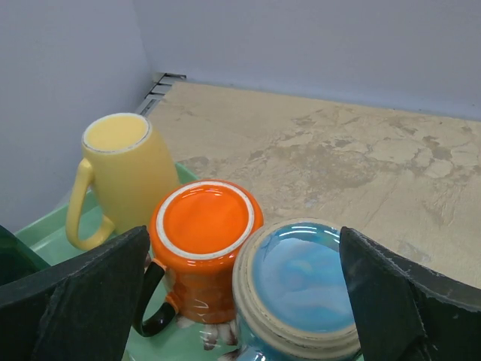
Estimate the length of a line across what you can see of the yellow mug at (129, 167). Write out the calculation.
True size: about 8.5 cm
Edge pixels: (71, 194), (168, 151)
Apparent size = sqrt((168 - 71)^2 + (194 - 151)^2) = 106 px
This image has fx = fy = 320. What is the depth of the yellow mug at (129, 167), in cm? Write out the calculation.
Depth = focal length * true size / apparent size = 320 * 8.5 / 106 = 25.7 cm
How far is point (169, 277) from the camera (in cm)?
22.4
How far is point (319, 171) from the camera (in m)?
0.385
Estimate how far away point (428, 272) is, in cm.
9.4
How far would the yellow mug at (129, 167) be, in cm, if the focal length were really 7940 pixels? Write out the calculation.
Depth = focal length * true size / apparent size = 7940 * 8.5 / 106 = 636.7 cm
